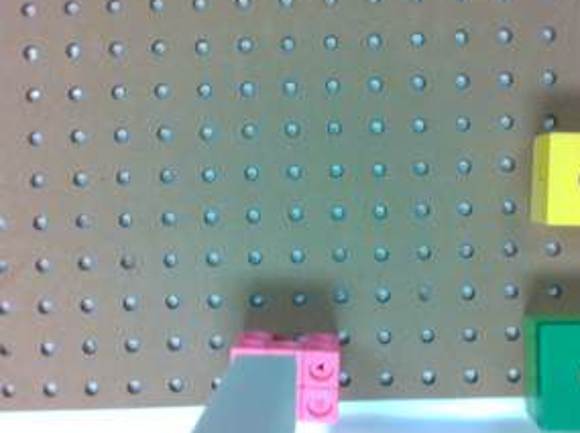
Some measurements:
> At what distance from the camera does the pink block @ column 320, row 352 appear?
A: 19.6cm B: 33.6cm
B: 33.6cm
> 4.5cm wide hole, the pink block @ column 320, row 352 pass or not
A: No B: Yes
B: Yes
